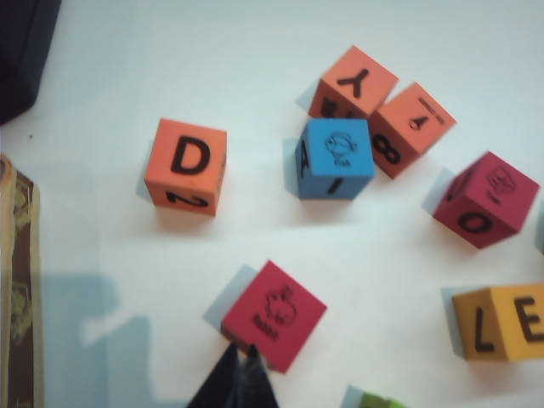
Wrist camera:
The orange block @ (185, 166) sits 0.276 m from the camera.
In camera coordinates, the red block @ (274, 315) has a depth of 0.249 m.
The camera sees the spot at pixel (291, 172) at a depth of 0.345 m.
